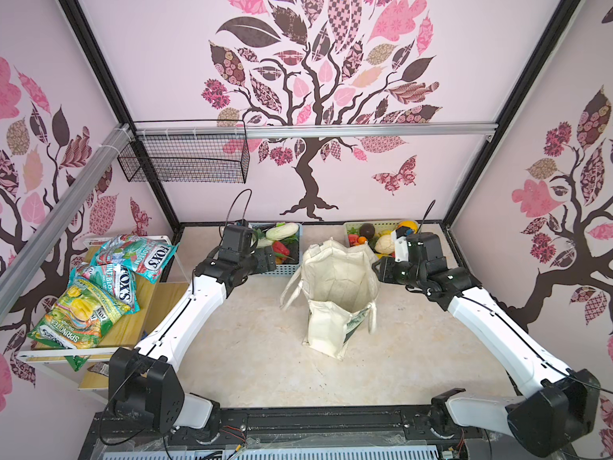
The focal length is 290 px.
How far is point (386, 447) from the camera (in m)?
0.730
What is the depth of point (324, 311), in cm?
76.6
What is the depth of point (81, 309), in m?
0.549
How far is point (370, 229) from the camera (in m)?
1.112
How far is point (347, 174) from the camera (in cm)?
111.6
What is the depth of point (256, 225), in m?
1.126
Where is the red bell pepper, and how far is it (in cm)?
(277, 246), 106.3 cm
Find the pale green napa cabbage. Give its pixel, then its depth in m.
(280, 231), 1.071 m
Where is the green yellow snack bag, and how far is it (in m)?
(85, 309), 0.550 m
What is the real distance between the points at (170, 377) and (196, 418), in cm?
25.0
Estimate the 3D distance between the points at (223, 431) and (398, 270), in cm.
61.2
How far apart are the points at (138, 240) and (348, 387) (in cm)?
68.0
